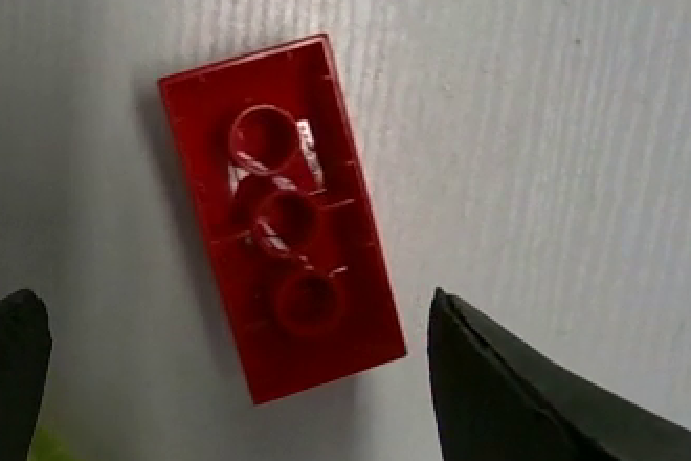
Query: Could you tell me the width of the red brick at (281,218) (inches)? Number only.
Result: 1.2
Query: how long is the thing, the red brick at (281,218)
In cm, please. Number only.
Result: 6.4
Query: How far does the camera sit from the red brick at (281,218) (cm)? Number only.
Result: 15.4
